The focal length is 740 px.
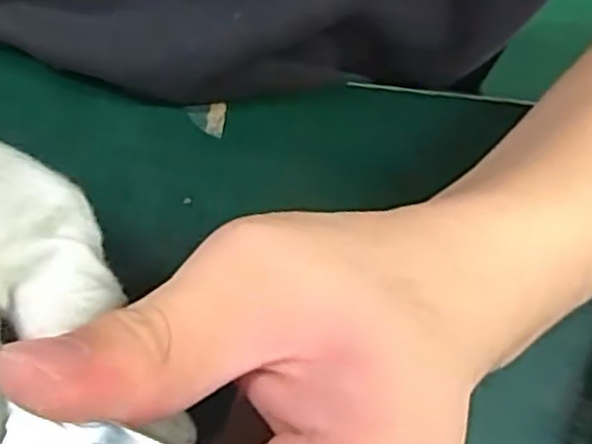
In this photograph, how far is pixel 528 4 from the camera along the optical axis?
26.9 centimetres

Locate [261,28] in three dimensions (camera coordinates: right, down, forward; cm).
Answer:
(-1.3, -6.8, 26.0)

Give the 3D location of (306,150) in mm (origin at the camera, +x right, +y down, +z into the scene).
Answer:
(3, -28, 292)

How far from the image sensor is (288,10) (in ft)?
0.832

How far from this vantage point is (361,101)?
308mm

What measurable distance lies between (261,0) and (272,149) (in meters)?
0.059

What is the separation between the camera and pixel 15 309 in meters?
0.148

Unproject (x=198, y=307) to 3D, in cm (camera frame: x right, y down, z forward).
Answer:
(-1.8, 1.6, 13.5)

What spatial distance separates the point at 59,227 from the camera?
0.158m

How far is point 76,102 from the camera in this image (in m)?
0.279

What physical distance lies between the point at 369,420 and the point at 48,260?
7.3cm

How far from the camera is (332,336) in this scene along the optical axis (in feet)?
0.458

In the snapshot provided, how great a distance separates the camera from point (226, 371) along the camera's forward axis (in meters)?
0.135

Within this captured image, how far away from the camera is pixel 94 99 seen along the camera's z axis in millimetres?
282

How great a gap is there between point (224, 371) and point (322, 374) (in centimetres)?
1.7
